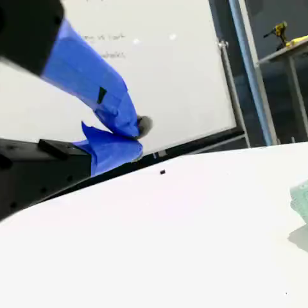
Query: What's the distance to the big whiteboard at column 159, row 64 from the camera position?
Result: 110.0 cm
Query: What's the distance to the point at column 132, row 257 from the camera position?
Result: 24.6 cm
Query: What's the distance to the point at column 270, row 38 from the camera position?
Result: 158.2 cm
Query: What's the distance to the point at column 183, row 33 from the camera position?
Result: 114.0 cm
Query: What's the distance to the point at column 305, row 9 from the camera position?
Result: 149.4 cm
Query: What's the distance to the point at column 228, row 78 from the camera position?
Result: 128.4 cm
